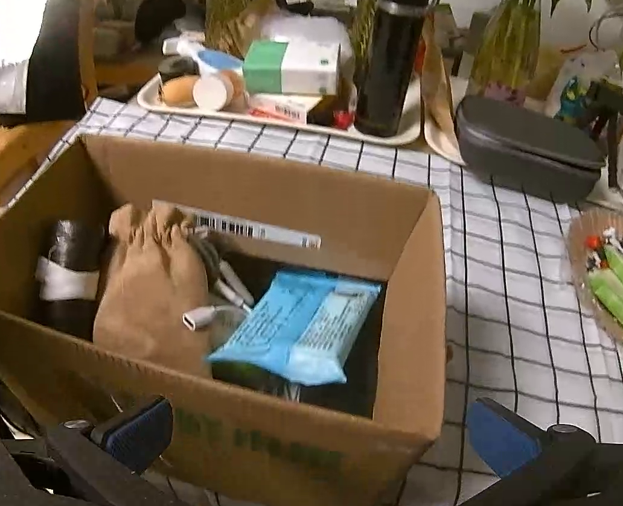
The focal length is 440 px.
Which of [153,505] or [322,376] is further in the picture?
[322,376]

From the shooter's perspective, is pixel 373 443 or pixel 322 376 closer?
pixel 373 443

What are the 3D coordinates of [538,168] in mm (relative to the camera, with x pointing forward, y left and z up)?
(521, -288, 113)

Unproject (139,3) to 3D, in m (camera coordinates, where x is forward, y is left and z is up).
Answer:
(1.040, 0.468, 0.691)

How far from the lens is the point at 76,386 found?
20.3 centimetres

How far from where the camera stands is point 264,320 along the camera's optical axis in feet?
0.920

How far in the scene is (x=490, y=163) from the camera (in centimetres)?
54.4

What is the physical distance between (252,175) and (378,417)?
0.561 ft

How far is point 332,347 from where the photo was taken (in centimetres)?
24.7

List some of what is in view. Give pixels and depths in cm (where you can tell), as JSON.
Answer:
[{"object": "blue soft pack", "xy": [299, 325], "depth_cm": 27.1}, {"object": "white cable adapter", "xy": [208, 319]}, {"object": "tan cloth pouch", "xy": [148, 283], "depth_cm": 27.2}, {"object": "open cardboard box", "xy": [238, 445], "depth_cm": 20.8}, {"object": "grey case", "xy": [527, 156], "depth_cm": 51.7}]

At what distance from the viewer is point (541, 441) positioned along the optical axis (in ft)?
0.278

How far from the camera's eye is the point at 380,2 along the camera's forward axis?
503 mm

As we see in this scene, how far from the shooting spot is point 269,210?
309 mm

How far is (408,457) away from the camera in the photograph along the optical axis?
17.8 centimetres

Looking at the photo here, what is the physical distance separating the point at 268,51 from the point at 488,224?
0.387 metres

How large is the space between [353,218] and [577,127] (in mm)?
568

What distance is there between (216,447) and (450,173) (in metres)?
0.483
